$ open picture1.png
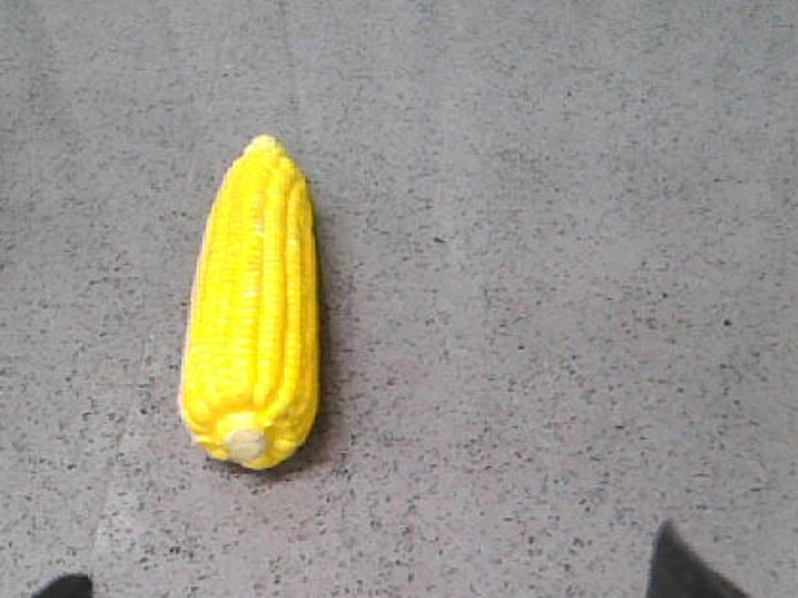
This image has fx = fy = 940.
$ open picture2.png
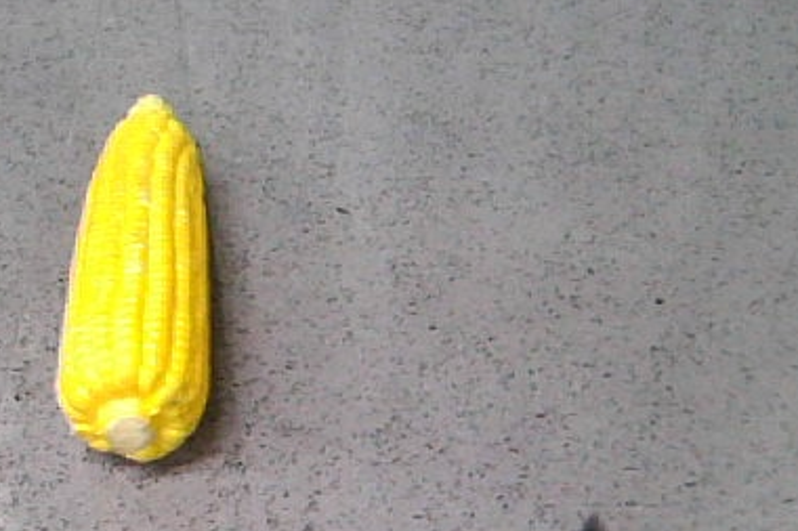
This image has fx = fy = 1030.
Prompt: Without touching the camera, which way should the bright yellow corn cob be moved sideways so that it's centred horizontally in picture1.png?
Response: right

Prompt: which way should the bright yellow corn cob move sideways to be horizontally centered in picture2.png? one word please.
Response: right

